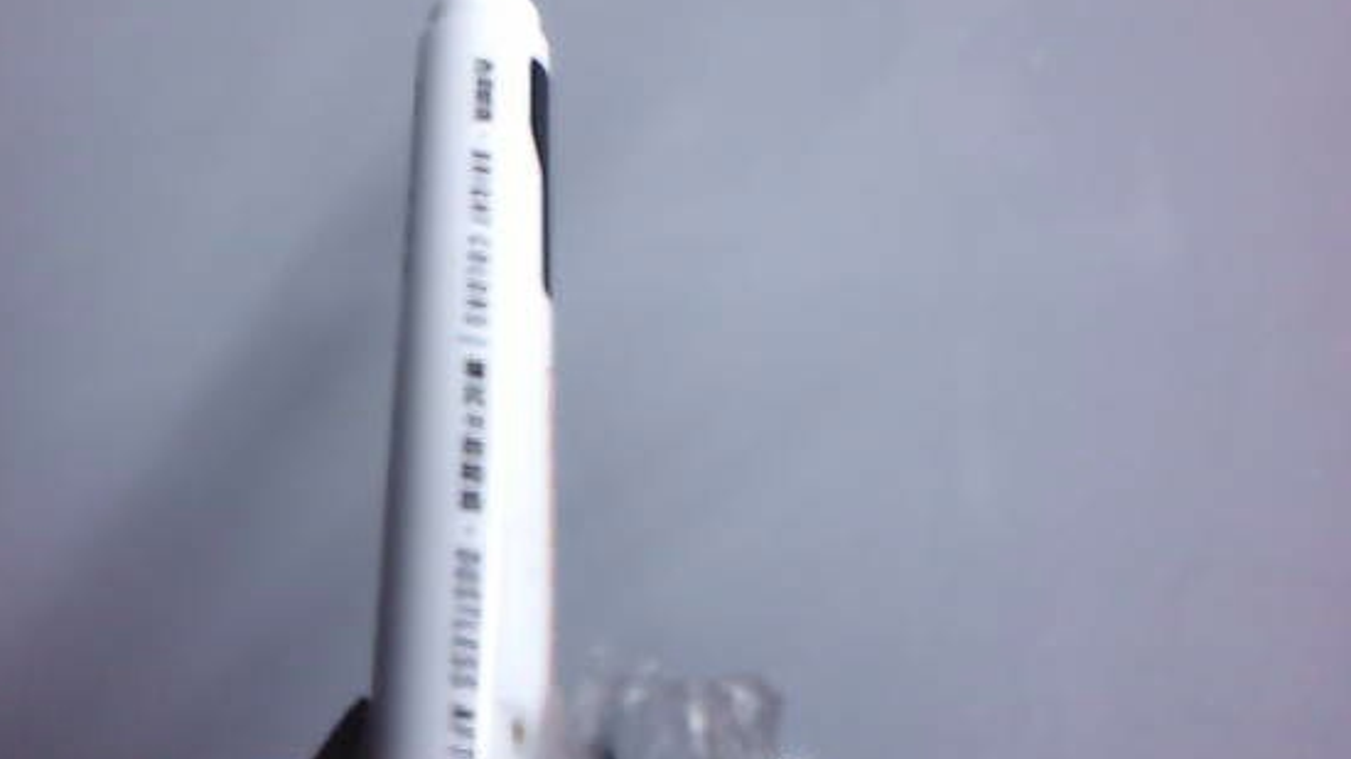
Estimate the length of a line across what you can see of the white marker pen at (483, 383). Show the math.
Physical size ≈ 1.5 cm
Endpoints: (397, 377), (554, 389)
Size in the image = √((554 - 397)² + (389 - 377)²) = 157 px
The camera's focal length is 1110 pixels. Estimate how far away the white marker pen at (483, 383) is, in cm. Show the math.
Distance = focal length × physical size / size in the image = 1110 × 1.5 / 157 = 10.6 cm
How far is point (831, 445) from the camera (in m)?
0.315
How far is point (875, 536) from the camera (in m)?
0.329
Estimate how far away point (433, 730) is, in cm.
8.6
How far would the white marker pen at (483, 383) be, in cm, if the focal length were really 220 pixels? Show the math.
Distance = focal length × physical size / size in the image = 220 × 1.5 / 157 = 2.1 cm
